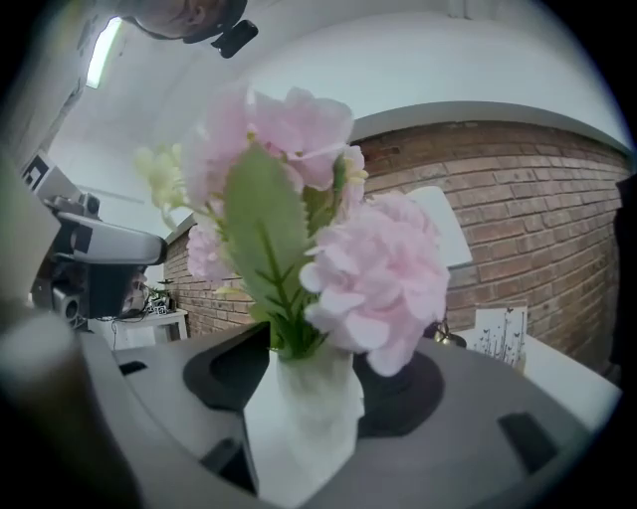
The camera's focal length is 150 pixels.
pixel <177, 245> depth (mm): 1190
pixel <189, 286> camera range (mm): 991
farther from viewpoint pixel <404, 126> vs pixel <444, 225>: pixel <404, 126>
sensor-to-pixel <364, 140> distance (mm): 483
